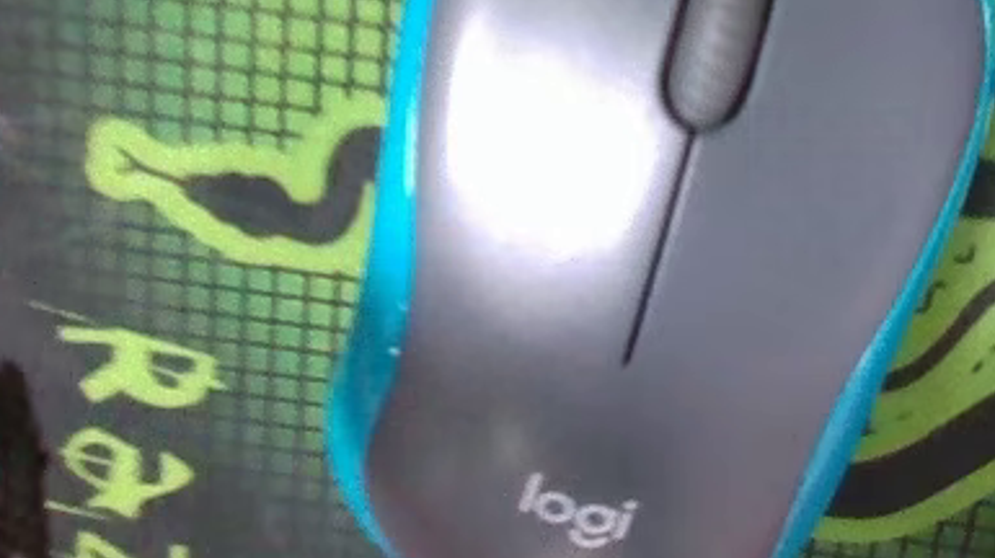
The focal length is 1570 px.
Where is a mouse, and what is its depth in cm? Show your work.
Pixel: (699, 60)
Edge pixels: (384, 142), (932, 271)
Span in pixels = √((932 - 384)² + (271 - 142)²) = 563 px
Real span ≈ 5.5 cm
Distance from the camera = focal length · real span / span in pixels = 1570 · 5.5 / 563 = 15.3 cm
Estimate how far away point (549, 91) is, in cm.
14.6
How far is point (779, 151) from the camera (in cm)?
14.8
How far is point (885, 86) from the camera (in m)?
0.149
